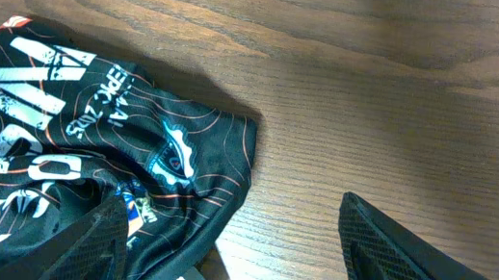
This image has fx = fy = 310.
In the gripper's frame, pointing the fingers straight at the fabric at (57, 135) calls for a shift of 0.12m left and 0.03m down.
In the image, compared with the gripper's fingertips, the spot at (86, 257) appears lower.
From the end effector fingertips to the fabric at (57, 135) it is 0.16m.
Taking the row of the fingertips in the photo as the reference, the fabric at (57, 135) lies above it.
